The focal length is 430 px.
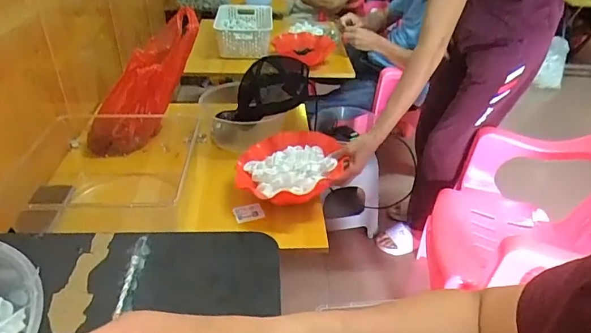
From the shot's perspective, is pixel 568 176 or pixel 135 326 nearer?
pixel 135 326

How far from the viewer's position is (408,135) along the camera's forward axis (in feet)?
6.231

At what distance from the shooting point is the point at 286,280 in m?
1.343

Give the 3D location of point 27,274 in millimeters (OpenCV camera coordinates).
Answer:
(-238, 96, 383)

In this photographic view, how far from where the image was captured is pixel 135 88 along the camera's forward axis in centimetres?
111.3

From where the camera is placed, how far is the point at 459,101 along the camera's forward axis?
3.886ft

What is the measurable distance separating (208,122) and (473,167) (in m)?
0.775

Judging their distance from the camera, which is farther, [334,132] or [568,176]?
[334,132]

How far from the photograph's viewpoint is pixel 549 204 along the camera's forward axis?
123.0 cm

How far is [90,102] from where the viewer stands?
4.270ft

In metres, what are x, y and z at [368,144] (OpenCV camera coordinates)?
(0.153, -0.047, 0.901)

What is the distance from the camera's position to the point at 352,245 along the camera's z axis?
151.0cm

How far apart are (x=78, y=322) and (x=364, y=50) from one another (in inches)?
67.37

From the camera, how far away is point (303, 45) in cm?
197.7

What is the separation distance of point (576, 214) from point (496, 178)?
21.4cm

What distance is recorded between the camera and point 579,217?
1.122 meters

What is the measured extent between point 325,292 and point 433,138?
0.582 meters

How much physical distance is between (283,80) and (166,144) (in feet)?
1.211

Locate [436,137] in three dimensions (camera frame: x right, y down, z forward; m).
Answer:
(0.399, -0.081, 1.227)

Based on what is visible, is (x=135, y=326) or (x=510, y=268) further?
(x=510, y=268)

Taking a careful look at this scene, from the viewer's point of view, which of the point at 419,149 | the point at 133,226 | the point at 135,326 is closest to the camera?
the point at 135,326

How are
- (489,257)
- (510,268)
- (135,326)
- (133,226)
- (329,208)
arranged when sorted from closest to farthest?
(135,326) → (133,226) → (510,268) → (489,257) → (329,208)

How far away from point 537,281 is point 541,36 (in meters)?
0.883
